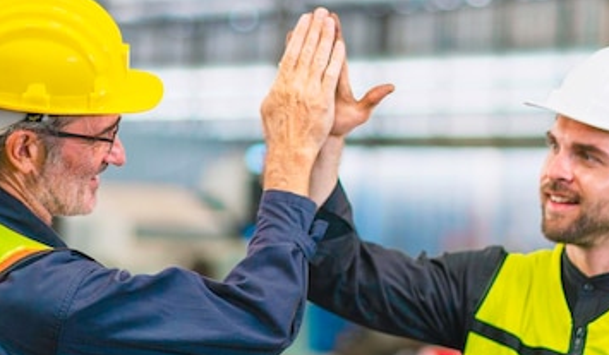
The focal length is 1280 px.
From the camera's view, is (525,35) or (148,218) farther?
(525,35)

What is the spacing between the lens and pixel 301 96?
2016 mm

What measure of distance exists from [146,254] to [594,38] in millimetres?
8986

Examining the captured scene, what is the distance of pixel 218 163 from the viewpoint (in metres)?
8.23

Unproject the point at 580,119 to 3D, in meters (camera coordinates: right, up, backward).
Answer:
(0.52, 0.11, -2.44)

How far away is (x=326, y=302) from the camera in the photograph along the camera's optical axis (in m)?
2.52

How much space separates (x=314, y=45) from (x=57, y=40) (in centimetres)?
41

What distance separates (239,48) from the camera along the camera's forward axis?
17.8 metres

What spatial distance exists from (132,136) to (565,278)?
5248mm

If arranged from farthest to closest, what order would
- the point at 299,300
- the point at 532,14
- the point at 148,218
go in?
1. the point at 532,14
2. the point at 148,218
3. the point at 299,300

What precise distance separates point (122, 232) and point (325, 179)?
17.0ft

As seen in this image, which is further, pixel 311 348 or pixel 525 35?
pixel 525 35

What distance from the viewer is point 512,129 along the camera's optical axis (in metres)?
15.6

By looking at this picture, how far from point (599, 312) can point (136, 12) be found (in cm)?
1487

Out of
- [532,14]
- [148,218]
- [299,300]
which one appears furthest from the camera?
[532,14]

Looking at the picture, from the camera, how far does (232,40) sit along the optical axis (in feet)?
58.6

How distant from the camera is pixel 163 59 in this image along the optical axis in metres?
18.7

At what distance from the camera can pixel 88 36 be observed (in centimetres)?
198

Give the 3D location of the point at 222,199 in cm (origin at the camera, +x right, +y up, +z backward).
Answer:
(-53, -14, -826)

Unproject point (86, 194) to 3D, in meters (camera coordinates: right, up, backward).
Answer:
(-0.34, -0.03, -2.00)

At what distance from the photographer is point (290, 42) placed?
2.09 metres

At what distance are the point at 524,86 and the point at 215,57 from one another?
4724 millimetres

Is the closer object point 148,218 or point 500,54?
point 148,218
